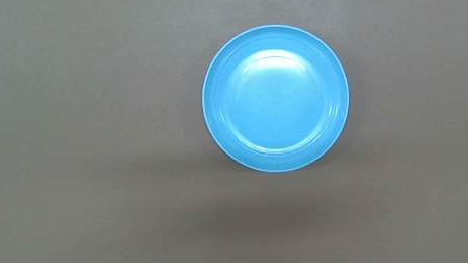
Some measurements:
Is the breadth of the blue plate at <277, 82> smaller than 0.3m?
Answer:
yes
